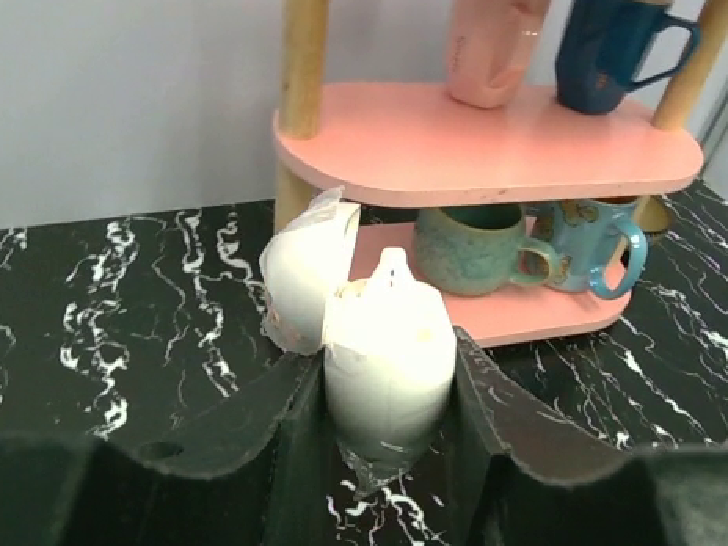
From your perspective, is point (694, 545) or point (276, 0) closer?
point (694, 545)

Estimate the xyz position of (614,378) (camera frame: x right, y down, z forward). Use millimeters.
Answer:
(243, 103, 583)

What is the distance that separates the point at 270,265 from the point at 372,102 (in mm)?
441

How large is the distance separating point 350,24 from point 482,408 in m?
0.598

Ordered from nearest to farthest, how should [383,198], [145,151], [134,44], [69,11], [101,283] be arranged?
[383,198] < [69,11] < [134,44] < [101,283] < [145,151]

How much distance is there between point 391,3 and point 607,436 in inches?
18.50

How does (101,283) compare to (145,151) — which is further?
(145,151)

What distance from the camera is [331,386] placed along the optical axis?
0.112 metres

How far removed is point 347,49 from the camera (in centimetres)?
63.9

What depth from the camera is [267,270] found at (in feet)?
0.372

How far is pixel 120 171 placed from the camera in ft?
2.106

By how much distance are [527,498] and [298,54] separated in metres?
0.407

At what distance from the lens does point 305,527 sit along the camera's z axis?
0.095 metres

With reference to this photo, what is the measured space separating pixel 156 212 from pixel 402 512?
0.427m

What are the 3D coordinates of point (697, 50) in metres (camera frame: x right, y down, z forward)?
(0.293, -0.195, 0.515)

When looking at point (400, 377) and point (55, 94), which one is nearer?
point (400, 377)

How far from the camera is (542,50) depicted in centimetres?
72.2

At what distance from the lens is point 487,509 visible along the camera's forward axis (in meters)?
0.073

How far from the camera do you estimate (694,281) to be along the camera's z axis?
2.364 ft

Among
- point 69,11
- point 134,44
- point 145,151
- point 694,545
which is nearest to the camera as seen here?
point 694,545

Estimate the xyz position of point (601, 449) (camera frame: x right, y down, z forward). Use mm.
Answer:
(29, 22, 74)

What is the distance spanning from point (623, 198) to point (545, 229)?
0.080m

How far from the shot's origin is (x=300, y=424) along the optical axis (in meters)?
0.089
